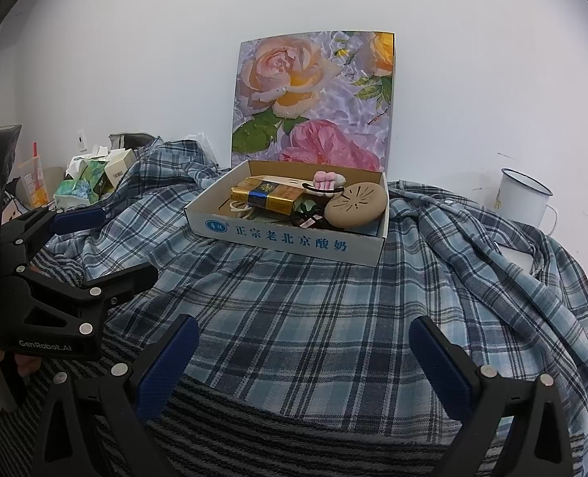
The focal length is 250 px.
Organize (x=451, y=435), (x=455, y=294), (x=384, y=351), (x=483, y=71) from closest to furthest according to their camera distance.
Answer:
(x=451, y=435) → (x=384, y=351) → (x=455, y=294) → (x=483, y=71)

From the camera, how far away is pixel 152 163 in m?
0.417

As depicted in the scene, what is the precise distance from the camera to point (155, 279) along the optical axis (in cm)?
14.3

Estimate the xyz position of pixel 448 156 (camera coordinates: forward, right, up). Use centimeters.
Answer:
(39.4, 29.3, 16.1)

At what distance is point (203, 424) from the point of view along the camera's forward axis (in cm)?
11.6

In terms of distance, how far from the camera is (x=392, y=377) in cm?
15.1

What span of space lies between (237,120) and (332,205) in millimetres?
290

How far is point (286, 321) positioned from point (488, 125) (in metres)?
0.485

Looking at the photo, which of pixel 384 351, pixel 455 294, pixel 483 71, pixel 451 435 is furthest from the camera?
pixel 483 71

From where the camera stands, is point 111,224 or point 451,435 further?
point 111,224

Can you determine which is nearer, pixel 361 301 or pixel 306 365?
pixel 306 365

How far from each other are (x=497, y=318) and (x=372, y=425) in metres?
0.164

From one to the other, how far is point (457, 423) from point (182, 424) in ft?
0.601

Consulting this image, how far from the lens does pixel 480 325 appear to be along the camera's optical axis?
17.2 cm

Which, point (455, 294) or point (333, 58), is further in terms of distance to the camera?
point (333, 58)

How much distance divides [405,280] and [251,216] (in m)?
0.212

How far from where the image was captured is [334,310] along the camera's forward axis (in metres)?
0.209

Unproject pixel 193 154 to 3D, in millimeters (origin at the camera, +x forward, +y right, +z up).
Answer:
(500, -224, 187)

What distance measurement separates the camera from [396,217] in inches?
12.96

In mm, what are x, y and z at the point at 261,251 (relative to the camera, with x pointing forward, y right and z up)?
(280, -37, -15)

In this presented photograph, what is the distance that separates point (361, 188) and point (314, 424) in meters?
0.272

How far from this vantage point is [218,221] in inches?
11.14

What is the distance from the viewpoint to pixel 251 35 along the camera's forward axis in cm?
38.2
